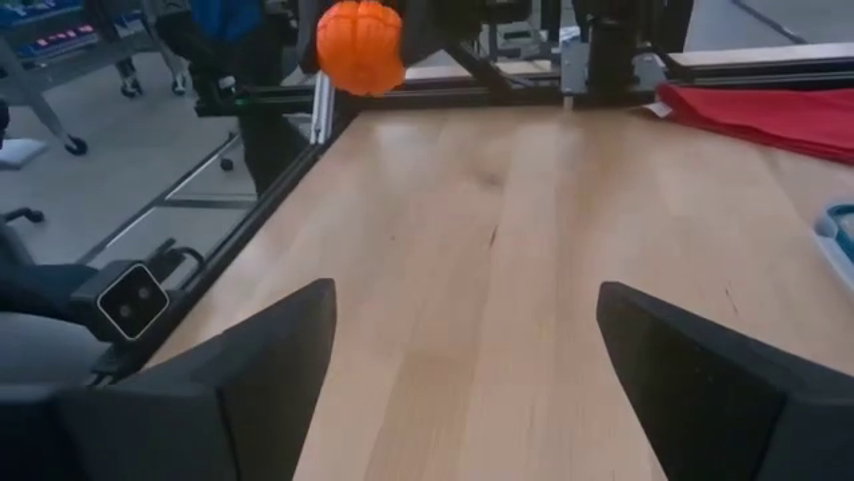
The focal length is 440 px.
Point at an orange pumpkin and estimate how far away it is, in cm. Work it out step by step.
Pixel: (363, 67)
Endpoints: (316, 48), (398, 48)
Size in pixels = 398 - 316 = 82 px
Real size: about 4.4 cm
Depth = focal length * real size / size in pixels = 440 * 4.4 / 82 = 23.6 cm
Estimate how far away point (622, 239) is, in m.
0.346
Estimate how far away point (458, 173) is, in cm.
46.4
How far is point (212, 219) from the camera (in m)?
2.112
